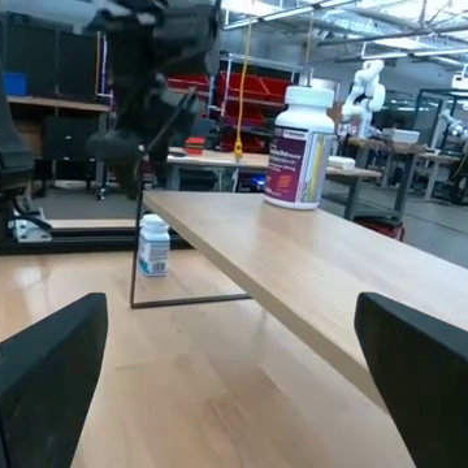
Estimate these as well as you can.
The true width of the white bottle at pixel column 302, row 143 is seven centimetres.
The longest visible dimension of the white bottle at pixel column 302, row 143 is thirteen centimetres.
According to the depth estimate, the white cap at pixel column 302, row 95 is forty-five centimetres from the camera.
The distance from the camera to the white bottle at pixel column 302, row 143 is forty-five centimetres.
